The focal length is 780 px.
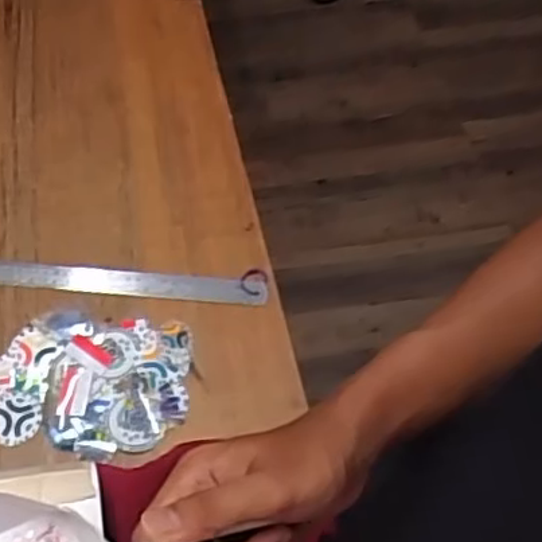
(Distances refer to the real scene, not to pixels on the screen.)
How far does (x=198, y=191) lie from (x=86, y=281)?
0.177 metres

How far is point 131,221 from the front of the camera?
87.8 cm

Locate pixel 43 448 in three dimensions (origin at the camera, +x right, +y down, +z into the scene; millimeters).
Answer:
(-220, 173, 736)

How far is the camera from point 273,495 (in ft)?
1.252

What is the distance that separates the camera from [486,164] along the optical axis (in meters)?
2.025

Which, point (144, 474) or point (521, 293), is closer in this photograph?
point (521, 293)

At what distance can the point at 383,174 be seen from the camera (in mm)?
1944

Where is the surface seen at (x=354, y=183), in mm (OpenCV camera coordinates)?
(190, -208, 1914)

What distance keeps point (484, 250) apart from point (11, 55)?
122.3 cm

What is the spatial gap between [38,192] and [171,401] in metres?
0.293

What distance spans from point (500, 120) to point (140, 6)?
1.301 meters

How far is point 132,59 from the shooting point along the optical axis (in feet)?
3.225

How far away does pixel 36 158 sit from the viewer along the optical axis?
2.944ft

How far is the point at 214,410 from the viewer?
30.83 inches

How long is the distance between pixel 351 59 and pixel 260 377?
58.21 inches

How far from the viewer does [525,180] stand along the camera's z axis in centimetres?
201.0

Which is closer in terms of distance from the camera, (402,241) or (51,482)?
(51,482)

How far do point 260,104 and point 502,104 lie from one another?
0.634m

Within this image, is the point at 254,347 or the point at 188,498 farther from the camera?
the point at 254,347

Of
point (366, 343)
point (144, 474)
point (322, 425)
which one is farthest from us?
point (366, 343)

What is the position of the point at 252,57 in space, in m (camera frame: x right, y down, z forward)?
(-0.051, -0.542, 1.992)

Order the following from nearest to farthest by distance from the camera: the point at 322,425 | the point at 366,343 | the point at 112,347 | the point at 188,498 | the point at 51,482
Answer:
the point at 188,498 → the point at 322,425 → the point at 51,482 → the point at 112,347 → the point at 366,343

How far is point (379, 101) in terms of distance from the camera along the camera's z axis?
2.062 meters
